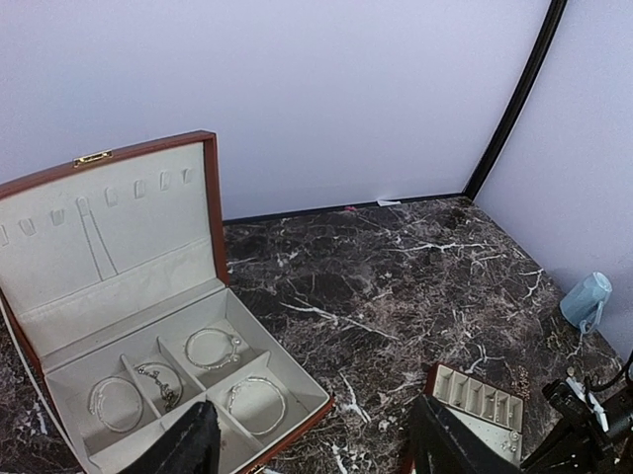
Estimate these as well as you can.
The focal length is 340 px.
please estimate depth for pixel (138, 388)
In mm, please. No need to be exact.
278 mm
Which has the larger depth value, pixel (572, 62) or pixel (189, 446)?
Pixel (572, 62)
Depth of pixel (479, 198) from the viewer? In mm, please. No need to be exact.
918 mm
distance from camera to pixel (175, 156)? In mm, please. No need to be exact.
285 mm
Is pixel (586, 117) or is pixel (352, 377) the farther one from the camera?
Pixel (586, 117)
What's the spatial distance between pixel (572, 62) and pixel (175, 156)? In mm, please. No need to be exact.
897 mm
How far would I have to move to get from pixel (189, 446) to pixel (352, 377) in a straight line? In mm, please. No need to be exact.
352 mm
